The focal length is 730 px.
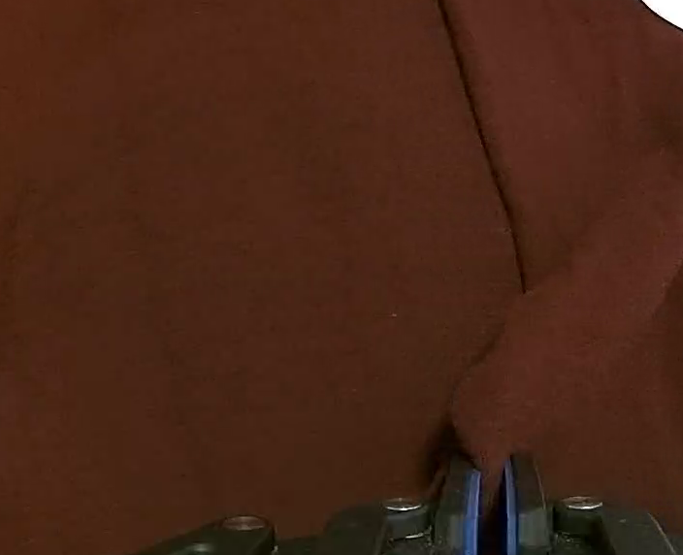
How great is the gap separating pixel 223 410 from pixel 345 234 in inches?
2.50

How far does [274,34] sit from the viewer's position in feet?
0.750

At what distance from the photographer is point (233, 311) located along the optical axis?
0.630ft

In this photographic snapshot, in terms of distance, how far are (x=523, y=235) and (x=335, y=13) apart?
101 mm

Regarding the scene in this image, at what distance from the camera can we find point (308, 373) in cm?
19.3

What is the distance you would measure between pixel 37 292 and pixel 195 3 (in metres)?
0.107

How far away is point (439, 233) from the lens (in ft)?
0.732

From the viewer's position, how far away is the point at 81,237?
183mm

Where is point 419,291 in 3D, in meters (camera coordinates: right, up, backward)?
(0.023, -0.004, -0.214)

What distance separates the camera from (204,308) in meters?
0.189

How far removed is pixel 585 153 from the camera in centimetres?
25.5

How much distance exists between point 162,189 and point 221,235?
0.069ft

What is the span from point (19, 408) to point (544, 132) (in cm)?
19.5

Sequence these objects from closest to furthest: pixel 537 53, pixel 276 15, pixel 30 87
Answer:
pixel 30 87 < pixel 276 15 < pixel 537 53

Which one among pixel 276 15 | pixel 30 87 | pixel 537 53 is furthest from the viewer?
pixel 537 53

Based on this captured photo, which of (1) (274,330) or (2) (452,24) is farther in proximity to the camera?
(2) (452,24)

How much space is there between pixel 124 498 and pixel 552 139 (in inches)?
7.34

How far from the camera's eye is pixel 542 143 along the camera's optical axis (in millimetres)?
249

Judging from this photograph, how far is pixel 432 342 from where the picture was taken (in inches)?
8.24

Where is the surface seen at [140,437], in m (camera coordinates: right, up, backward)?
(-0.051, -0.038, -0.171)

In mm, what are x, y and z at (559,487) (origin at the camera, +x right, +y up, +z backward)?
(62, -61, -197)

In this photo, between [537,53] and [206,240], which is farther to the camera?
[537,53]

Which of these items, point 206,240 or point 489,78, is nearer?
point 206,240
